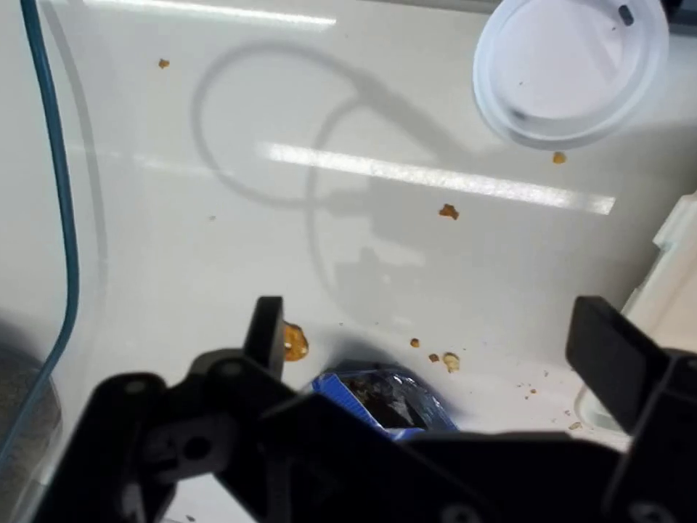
Estimate the distance between the camera and the point at x=559, y=121.
about 31.1 centimetres
Estimate the distance between the camera and the point at x=626, y=59.
about 28.8 centimetres
Estimate the distance between the camera and the point at x=151, y=446.
about 9.6 centimetres
